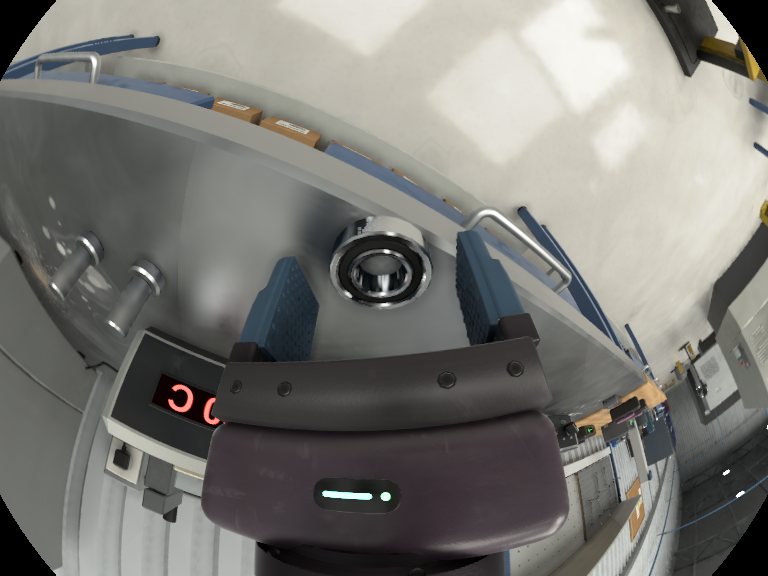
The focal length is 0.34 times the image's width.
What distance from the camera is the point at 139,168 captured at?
0.288ft

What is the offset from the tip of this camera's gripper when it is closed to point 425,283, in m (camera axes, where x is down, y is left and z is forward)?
(0.005, -0.023, 0.001)

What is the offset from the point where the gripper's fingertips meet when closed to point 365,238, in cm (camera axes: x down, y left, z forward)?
(-1.4, 0.6, -1.9)

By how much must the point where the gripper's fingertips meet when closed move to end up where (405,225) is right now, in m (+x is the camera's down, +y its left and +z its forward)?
(-0.021, -0.012, -0.012)

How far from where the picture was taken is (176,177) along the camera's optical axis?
0.097 metres

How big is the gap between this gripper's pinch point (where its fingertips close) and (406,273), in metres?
0.014

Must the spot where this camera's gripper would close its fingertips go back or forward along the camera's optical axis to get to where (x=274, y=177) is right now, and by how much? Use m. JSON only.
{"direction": "back", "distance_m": 0.027}

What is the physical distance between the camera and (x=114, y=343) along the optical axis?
9.30 inches

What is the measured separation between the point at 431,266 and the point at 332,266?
47mm

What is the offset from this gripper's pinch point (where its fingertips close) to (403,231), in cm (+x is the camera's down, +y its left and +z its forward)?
(-1.7, -1.1, -1.7)

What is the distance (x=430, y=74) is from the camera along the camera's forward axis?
2.172 feet

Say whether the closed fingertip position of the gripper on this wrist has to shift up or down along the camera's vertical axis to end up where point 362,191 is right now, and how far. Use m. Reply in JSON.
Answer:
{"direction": "up", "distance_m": 0.039}

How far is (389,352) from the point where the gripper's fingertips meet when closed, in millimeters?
99

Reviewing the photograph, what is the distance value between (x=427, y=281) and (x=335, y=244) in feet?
0.161

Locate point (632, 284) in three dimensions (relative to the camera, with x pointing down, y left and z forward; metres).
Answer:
(-0.027, -1.904, 1.375)

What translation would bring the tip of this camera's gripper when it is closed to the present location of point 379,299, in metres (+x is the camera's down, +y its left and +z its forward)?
(0.014, 0.000, 0.011)

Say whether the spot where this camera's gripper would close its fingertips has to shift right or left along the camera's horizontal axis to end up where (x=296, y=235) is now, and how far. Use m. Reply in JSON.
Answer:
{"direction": "left", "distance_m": 0.043}

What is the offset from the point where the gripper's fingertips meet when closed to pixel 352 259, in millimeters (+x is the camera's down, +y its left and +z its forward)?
(-6, 13, -9)

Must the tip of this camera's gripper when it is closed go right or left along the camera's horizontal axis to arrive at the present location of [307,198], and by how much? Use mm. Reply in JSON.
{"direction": "left", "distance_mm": 33}

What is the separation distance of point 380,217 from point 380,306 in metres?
0.050
